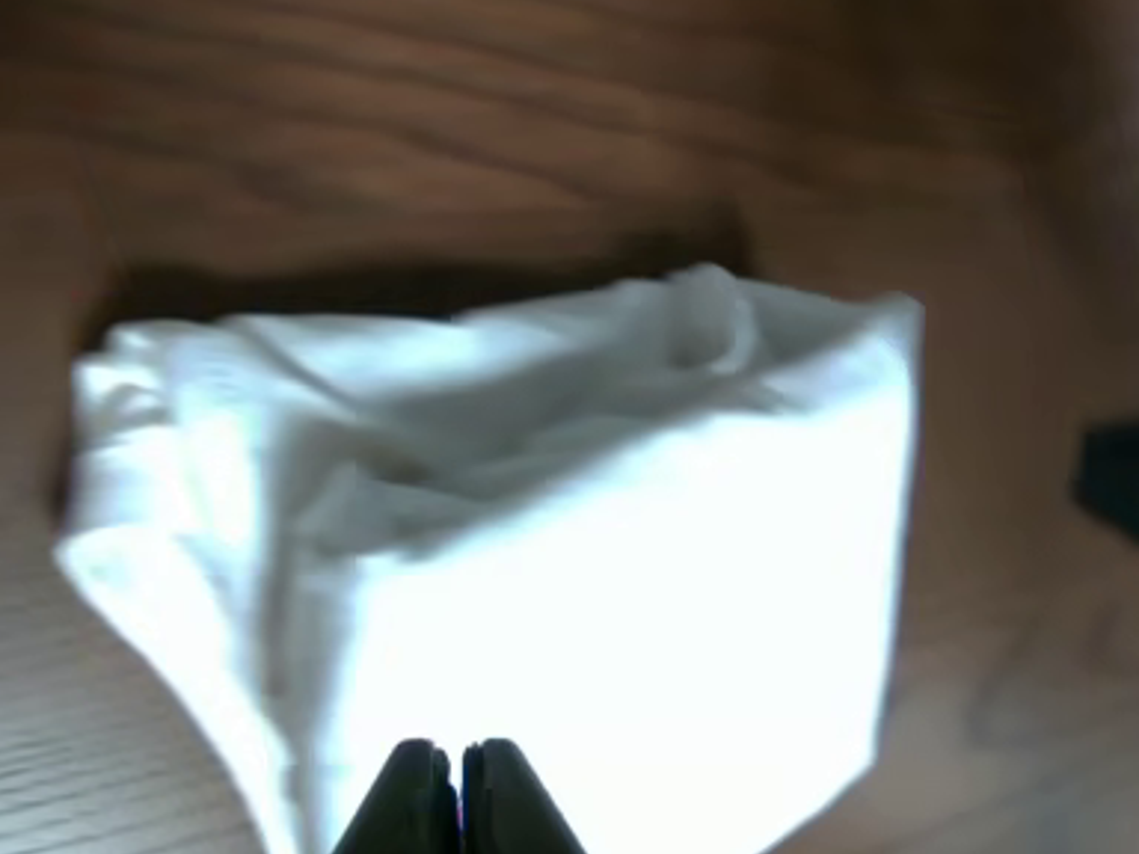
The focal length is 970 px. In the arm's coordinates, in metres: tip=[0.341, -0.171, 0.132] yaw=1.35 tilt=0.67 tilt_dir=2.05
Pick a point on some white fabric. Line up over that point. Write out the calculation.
White fabric: pixel (520, 523)
Where the gripper would land: (141, 582)
Offset right in the picture ≈ 0.062 m
Offset up in the picture ≈ 0.015 m
Picture right, in the arm's axes = (cos(yaw), sin(yaw)) = (cos(1.35), sin(1.35)) = (0.219, 0.976)
Picture up, in the arm's axes = (-sin(yaw), cos(yaw)) = (-0.976, 0.219)
Move = offset right × picture right + offset up × picture up = 0.062 × (0.219, 0.976) + 0.015 × (-0.976, 0.219) = (-0.001, 0.064) m
New position = tip + move = (0.341, -0.171) + (-0.001, 0.064) = (0.340, -0.107) m
Distance to move = √((-0.001)² + 0.064²) = 0.064 m
Already lined up (within 0.02 m)? 0.064 ≥ 0.02, so no
